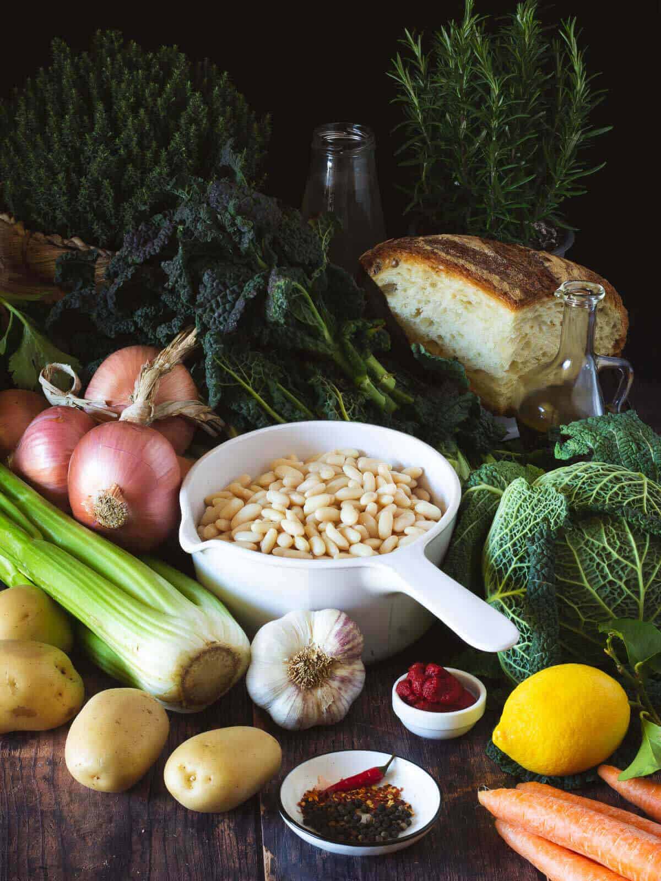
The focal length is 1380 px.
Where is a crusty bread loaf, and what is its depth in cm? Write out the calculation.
Location: (487, 306)
Edge pixels: (363, 267), (622, 346)
Span in the image = sqrt((622 - 363)**2 + (346 - 267)**2) = 271 px
Physical span ~ 20.6 cm
Depth = focal length * physical span / span in the image = 1380 * 20.6 / 271 = 104.9 cm
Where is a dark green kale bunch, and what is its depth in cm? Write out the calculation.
Location: (266, 319)
Edge pixels: (69, 255), (499, 431)
Span in the image = sqrt((499 - 69)**2 + (431 - 255)**2) = 465 px
Physical span ~ 32.4 cm
Depth = focal length * physical span / span in the image = 1380 * 32.4 / 465 = 96.2 cm
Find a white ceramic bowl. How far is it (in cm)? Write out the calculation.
Location: (340, 582)
Edge pixels: (182, 484), (518, 632)
Span in the image = sqrt((518 - 182)**2 + (632 - 484)**2) = 367 px
Physical span ~ 21.6 cm
Depth = focal length * physical span / span in the image = 1380 * 21.6 / 367 = 81.2 cm
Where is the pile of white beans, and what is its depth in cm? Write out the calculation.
Location: (323, 507)
Edge pixels: (202, 515), (437, 506)
Span in the image = sqrt((437 - 202)**2 + (515 - 506)**2) = 235 px
Physical span ~ 14.6 cm
Depth = focal length * physical span / span in the image = 1380 * 14.6 / 235 = 85.7 cm
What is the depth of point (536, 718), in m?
0.736
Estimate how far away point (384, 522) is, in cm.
84.3
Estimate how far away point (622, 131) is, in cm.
127.2
